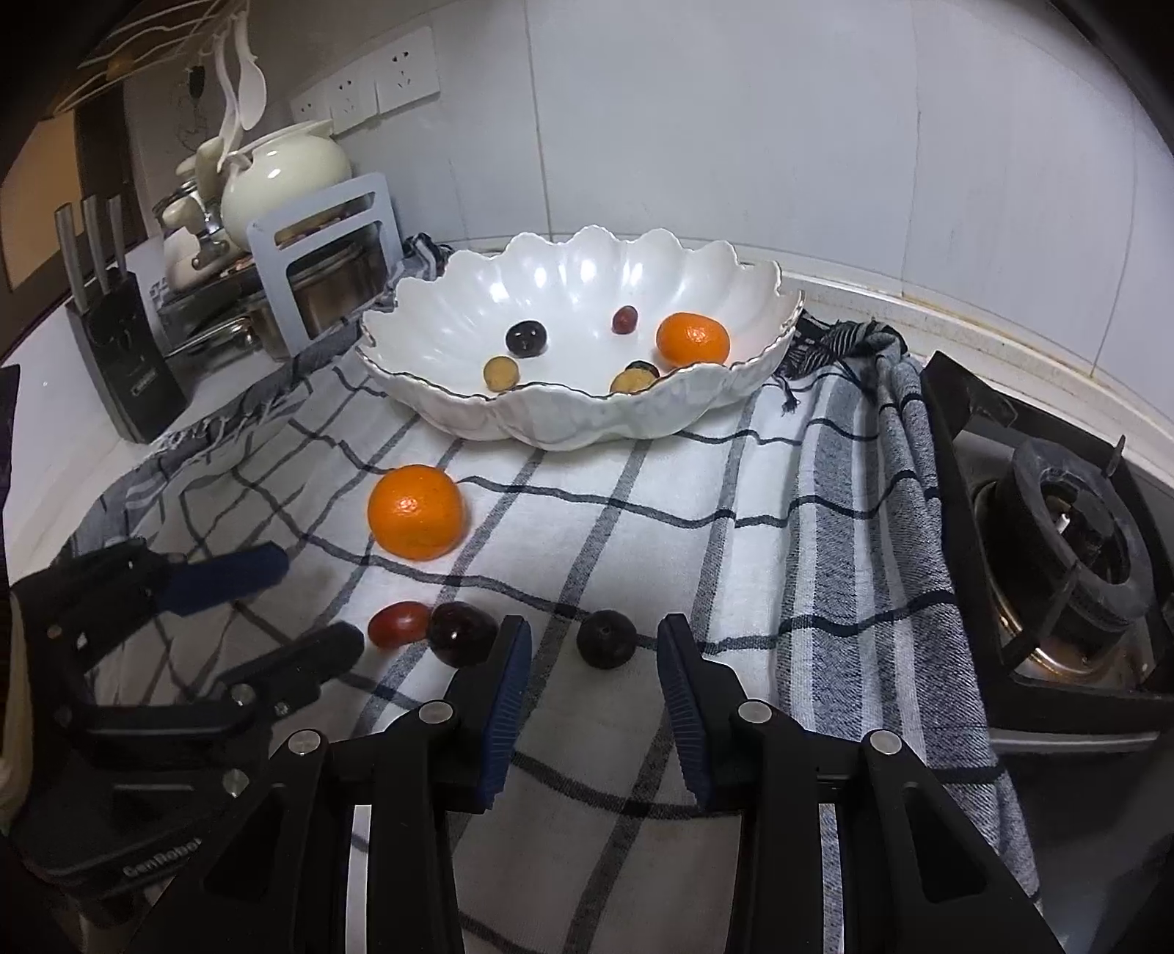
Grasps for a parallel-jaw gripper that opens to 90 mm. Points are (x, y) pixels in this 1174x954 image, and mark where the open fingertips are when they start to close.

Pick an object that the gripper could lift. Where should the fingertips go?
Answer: [[549, 649], [665, 636]]

